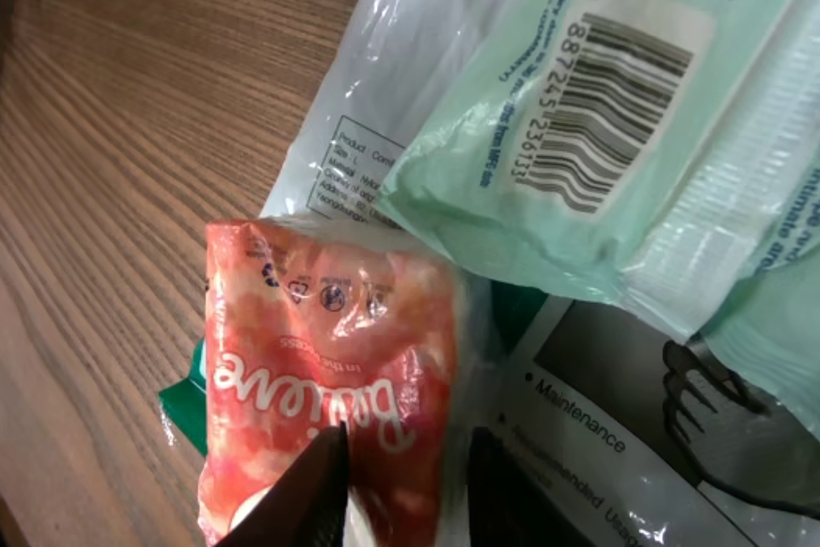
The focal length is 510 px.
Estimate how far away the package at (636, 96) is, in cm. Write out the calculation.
Actual size ≈ 3.9 cm
Edge pixels: (507, 14), (790, 194)
Size in the image = √((790 - 507)² + (194 - 14)²) = 335 px
Distance = focal length × actual size / size in the image = 510 × 3.9 / 335 = 5.9 cm
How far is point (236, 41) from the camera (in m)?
0.155
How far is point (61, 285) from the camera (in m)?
0.219
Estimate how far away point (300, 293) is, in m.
0.089
